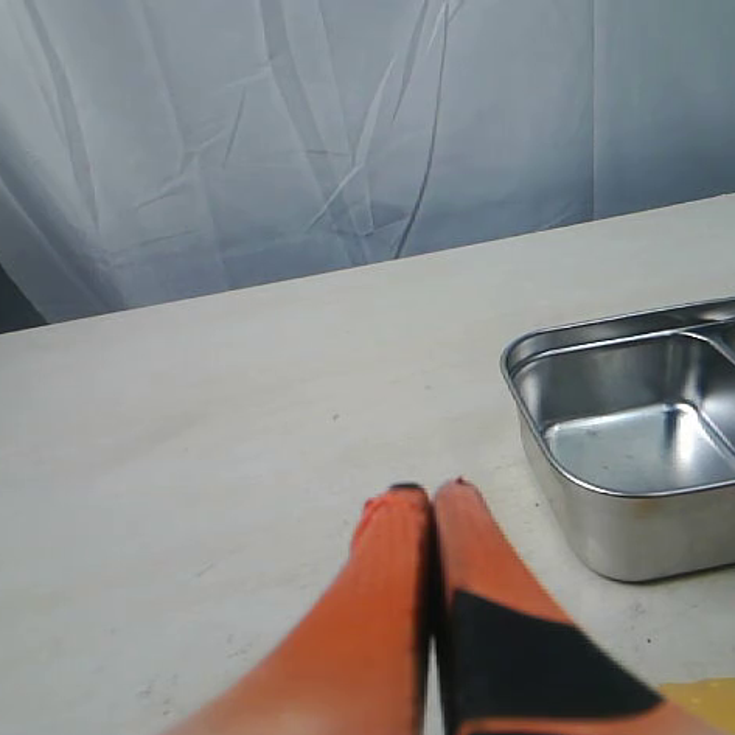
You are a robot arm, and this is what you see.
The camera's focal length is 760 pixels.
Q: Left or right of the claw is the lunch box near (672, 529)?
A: right
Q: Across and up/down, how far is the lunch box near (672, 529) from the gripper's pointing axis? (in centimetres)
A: 10.3 to the right; 11.6 down
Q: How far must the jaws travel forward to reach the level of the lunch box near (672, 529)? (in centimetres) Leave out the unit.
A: 17.3
